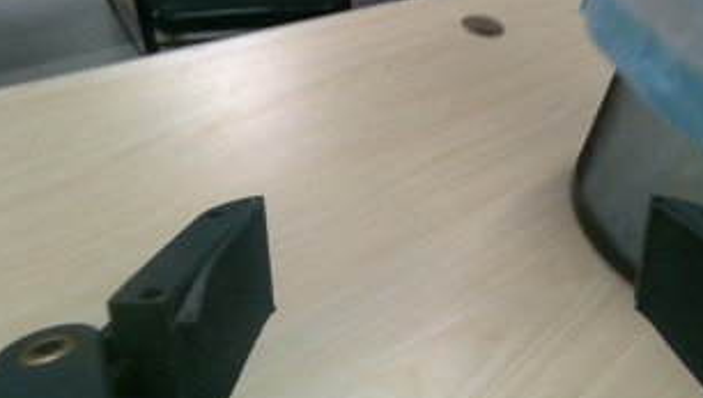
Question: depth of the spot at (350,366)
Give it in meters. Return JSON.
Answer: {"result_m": 0.262}

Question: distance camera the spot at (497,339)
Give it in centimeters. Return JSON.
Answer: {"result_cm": 27.7}

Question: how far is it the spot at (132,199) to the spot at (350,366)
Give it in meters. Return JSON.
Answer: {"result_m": 0.179}

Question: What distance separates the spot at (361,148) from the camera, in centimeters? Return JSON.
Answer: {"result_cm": 38.1}

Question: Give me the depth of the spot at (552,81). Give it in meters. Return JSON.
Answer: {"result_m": 0.470}

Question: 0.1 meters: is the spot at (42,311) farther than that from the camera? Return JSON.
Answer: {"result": true}

